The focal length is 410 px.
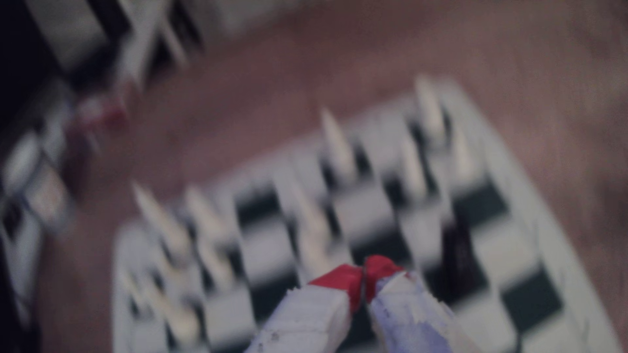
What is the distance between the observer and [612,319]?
17.4 centimetres
